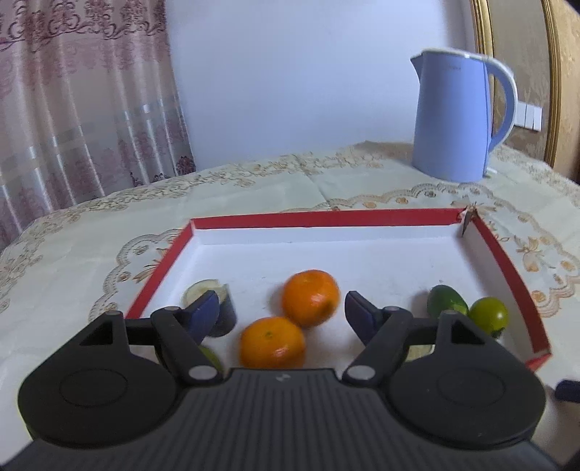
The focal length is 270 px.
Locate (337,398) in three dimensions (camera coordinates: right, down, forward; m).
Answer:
(0.012, 0.037, 0.051)

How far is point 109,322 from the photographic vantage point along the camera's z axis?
0.078 metres

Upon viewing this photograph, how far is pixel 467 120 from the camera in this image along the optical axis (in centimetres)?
34.7

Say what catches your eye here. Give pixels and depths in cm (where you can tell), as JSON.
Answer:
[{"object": "orange", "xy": [311, 297], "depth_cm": 18.4}, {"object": "blue kettle", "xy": [460, 116], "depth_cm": 34.8}, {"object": "cut green fruit", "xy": [446, 306]}, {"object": "red-rimmed white tray", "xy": [319, 219], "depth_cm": 27.6}, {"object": "green round fruit", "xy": [488, 315], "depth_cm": 14.5}]

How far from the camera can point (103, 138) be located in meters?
0.734

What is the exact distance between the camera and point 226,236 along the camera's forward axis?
11.63 inches

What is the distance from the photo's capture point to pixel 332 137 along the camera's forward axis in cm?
101.9

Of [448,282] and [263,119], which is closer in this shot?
[448,282]

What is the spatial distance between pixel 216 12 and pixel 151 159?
0.679 m

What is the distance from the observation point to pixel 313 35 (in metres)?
0.804

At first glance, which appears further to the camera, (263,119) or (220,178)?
(263,119)

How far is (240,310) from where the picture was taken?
0.719 ft

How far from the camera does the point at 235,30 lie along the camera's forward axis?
84.1 cm

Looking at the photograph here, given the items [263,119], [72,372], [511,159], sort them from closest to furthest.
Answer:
[72,372], [511,159], [263,119]

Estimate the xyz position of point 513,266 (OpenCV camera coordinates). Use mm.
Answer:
(195, 31, 168)

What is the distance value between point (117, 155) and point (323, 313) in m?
0.937

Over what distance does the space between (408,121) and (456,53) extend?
0.671 meters

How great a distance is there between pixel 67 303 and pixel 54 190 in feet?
2.056
